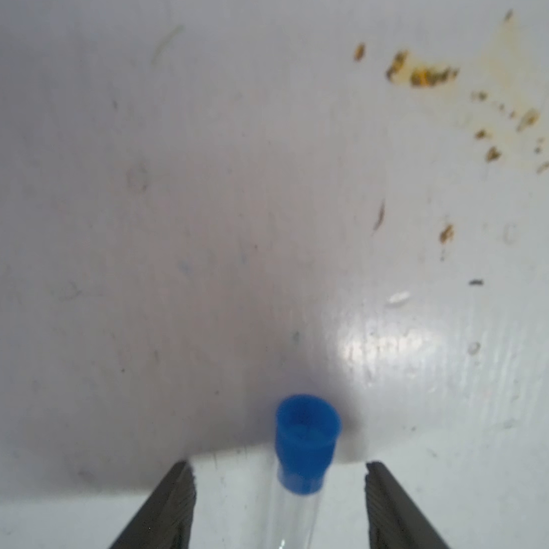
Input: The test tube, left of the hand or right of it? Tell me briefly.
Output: The test tube? right.
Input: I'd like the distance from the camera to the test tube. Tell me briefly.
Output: The camera is 0.091 meters from the test tube.
